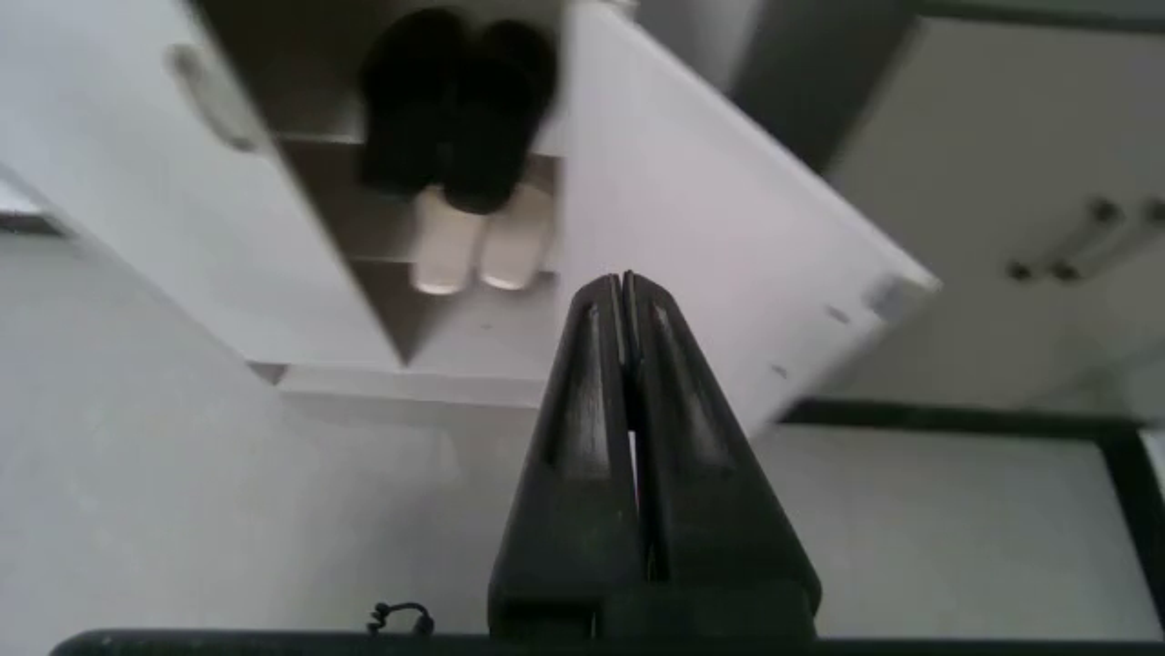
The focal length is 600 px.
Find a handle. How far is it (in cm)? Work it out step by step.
Pixel: (188, 70)
Edges: (174, 46), (241, 152)
Span in the image = sqrt((241 - 174)^2 + (152 - 46)^2) = 125 px
Real span ≈ 10.0 cm
Depth = focal length * real span / span in the image = 600 * 10.0 / 125 = 48.0 cm
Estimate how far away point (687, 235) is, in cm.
43.3
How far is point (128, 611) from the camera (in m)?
1.001
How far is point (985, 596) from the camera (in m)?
1.042
